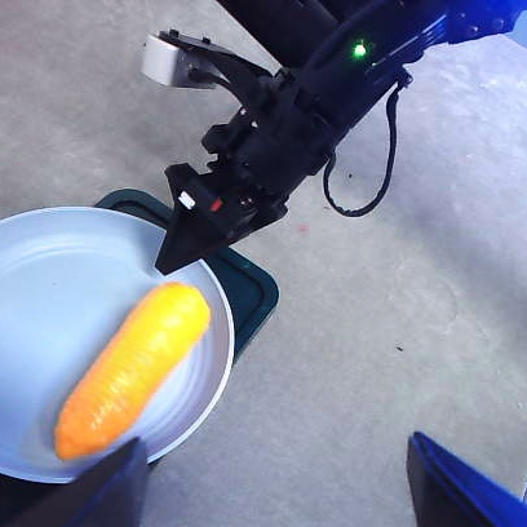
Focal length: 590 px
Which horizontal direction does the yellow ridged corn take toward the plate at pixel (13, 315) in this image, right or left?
Left.
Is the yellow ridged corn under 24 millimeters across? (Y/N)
N.
